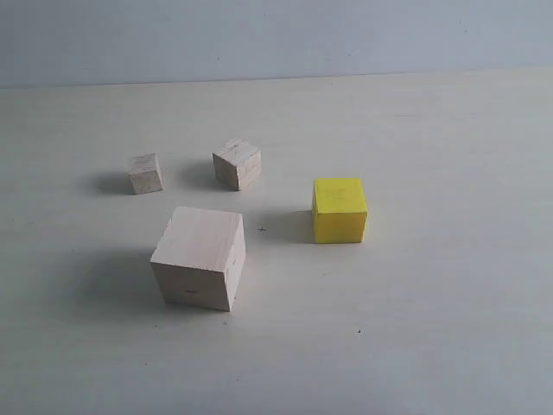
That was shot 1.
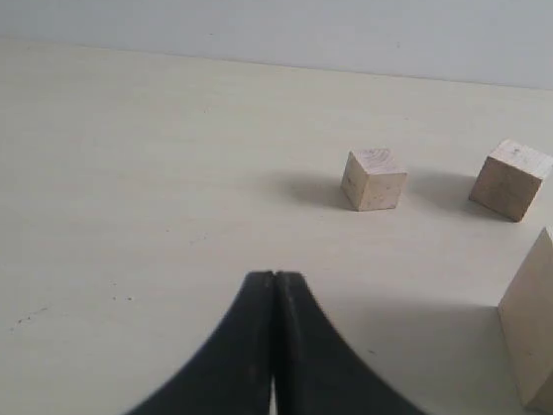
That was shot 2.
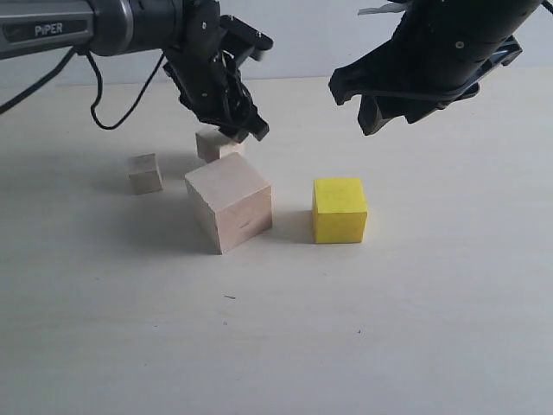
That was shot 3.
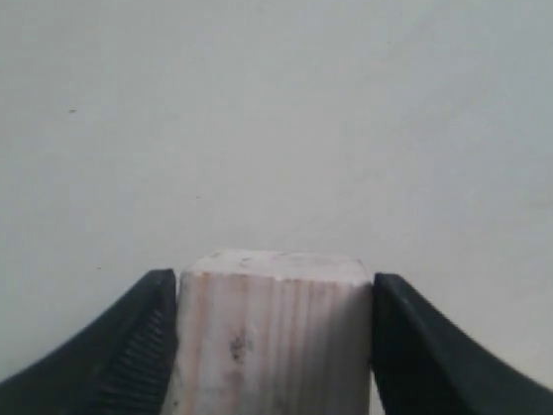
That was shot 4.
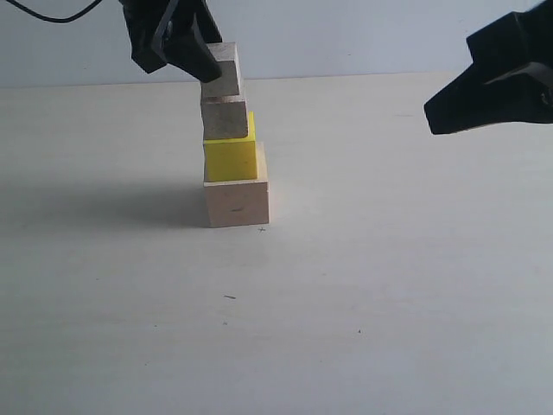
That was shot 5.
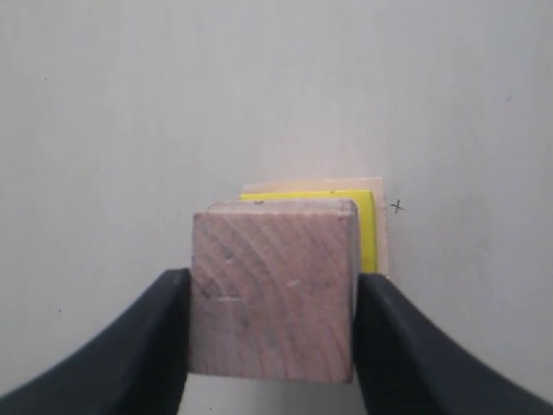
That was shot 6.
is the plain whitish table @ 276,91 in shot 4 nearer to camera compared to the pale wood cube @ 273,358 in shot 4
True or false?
false
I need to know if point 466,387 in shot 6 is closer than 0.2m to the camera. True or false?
true
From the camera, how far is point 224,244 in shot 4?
0.200m
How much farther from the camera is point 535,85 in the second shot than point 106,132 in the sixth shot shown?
0.312m
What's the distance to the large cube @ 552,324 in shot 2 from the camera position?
0.286m
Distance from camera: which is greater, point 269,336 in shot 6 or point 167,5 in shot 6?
point 167,5 in shot 6
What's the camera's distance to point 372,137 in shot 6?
0.346m
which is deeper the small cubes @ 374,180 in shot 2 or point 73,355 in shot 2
the small cubes @ 374,180 in shot 2
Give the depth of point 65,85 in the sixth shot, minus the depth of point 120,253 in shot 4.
0.186m
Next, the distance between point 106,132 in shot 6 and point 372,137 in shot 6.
0.207m
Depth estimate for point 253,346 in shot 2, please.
0.084m
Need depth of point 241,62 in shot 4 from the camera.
0.195m
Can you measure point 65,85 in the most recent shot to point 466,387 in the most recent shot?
0.398m
